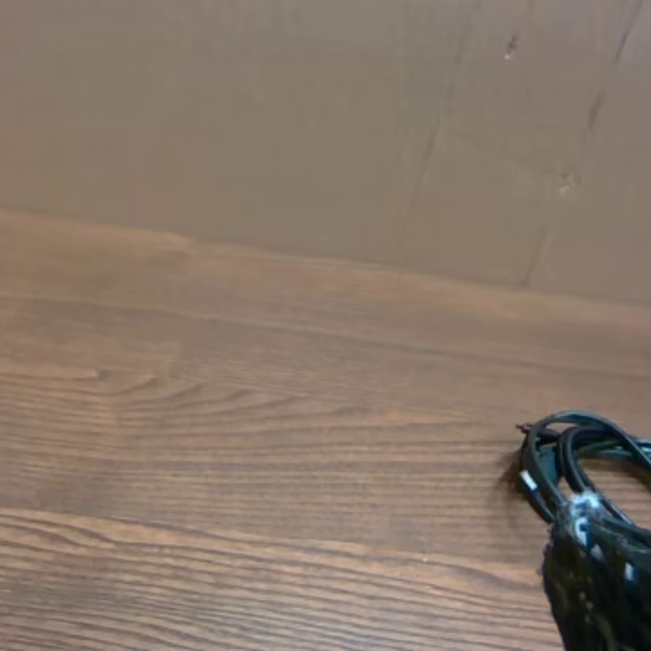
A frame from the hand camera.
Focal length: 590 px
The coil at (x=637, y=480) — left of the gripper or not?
nope

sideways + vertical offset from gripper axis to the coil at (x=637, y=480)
Right: 24.3 centimetres; down: 18.7 centimetres.

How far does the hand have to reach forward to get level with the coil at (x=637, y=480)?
About 23.0 centimetres.

